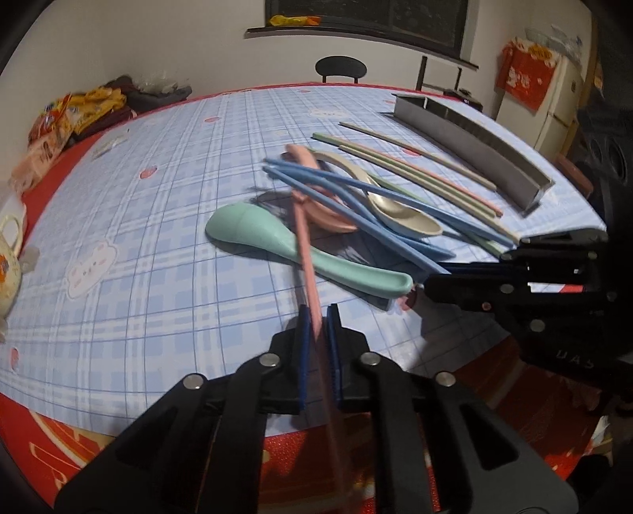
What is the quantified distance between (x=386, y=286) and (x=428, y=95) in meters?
0.703

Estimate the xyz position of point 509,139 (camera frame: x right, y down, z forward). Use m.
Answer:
(0.469, -0.277, 0.403)

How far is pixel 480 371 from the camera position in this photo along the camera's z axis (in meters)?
0.107

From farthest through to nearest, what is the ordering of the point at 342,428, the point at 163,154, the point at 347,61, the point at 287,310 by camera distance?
the point at 347,61, the point at 163,154, the point at 287,310, the point at 342,428

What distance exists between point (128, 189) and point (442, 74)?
1.822 m

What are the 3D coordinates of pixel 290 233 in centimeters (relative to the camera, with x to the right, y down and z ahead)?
(-1.6, -1.3, 15.5)

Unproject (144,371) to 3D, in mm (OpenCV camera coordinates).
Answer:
(-97, 67, 100)

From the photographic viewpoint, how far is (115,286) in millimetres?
132

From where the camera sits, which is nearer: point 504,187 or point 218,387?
point 218,387

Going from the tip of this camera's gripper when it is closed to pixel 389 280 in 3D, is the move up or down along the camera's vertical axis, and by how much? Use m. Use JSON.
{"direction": "up", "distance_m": 0.020}

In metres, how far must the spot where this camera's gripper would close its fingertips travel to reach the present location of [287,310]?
0.016

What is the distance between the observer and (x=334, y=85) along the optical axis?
0.491 metres

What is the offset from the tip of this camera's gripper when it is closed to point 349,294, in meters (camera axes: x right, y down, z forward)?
(0.019, -0.011, 0.010)

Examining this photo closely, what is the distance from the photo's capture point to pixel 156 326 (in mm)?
119

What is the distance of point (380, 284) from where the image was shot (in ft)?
0.438

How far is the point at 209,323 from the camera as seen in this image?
0.124 meters

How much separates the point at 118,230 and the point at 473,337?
0.952 feet

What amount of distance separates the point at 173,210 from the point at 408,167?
230 mm

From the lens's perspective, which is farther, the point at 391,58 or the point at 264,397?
the point at 391,58

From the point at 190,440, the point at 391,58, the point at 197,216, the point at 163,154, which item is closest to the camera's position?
the point at 190,440

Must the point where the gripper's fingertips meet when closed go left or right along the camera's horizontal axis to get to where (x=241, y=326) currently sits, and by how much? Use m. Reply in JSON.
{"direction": "left", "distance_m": 0.041}

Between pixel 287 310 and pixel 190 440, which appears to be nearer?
pixel 190 440

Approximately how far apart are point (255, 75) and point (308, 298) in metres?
1.293

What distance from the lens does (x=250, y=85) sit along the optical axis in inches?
39.53

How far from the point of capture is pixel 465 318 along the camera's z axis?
0.427 feet

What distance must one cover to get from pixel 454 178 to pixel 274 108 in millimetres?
301

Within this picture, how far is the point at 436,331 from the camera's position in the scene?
12.5 centimetres
